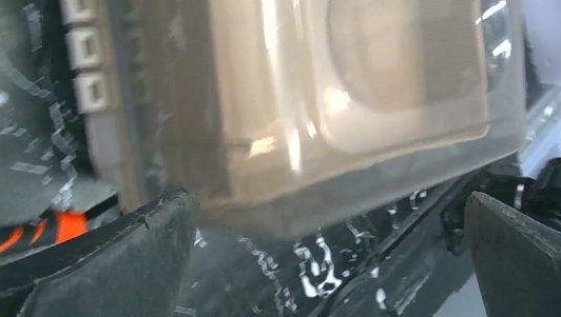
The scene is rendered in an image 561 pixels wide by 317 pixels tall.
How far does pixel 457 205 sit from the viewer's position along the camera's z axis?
0.556 metres

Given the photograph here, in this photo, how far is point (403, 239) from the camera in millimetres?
515

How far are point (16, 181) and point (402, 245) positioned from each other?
379mm

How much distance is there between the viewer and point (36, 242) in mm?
293

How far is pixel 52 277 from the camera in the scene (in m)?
0.082

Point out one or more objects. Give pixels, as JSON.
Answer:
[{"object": "toolbox", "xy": [320, 47]}]

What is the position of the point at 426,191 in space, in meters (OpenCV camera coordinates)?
(0.176, 0.039, 0.533)

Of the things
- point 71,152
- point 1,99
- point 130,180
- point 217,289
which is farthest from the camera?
point 217,289

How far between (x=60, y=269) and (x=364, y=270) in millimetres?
425

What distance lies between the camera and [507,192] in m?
0.556

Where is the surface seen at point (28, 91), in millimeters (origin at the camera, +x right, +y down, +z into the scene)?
(-154, -42, 300)

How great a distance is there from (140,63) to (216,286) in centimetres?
22.0

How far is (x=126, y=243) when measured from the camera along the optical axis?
105mm

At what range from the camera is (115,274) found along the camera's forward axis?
10.1cm

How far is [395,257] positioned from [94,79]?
0.395 m

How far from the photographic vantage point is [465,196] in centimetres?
56.4

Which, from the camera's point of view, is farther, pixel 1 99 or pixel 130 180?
pixel 1 99

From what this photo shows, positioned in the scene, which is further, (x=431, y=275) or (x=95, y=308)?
(x=431, y=275)
